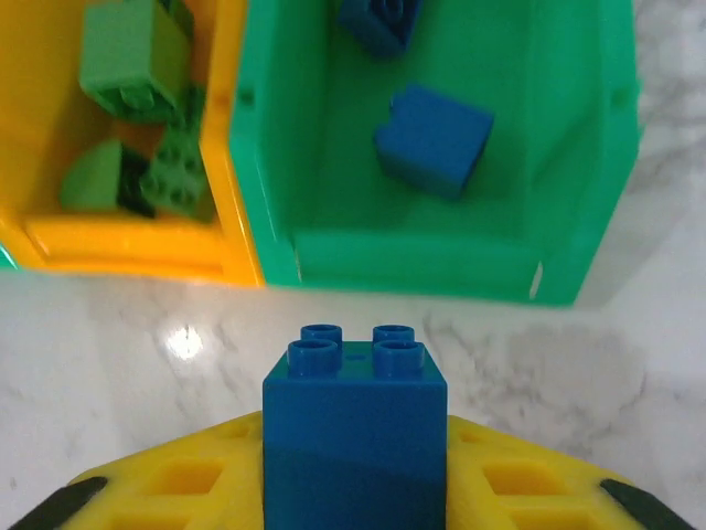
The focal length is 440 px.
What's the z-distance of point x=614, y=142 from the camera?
It's roughly 12.1 cm from the lens.
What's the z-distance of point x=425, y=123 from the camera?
It's roughly 17.5 cm from the lens.
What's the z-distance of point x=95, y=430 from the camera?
It's roughly 21.8 cm from the lens.
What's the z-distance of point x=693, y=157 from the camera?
It's roughly 18.9 cm from the lens.
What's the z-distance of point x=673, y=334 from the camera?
It's roughly 18.1 cm from the lens.
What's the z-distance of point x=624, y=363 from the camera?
It's roughly 18.2 cm from the lens.
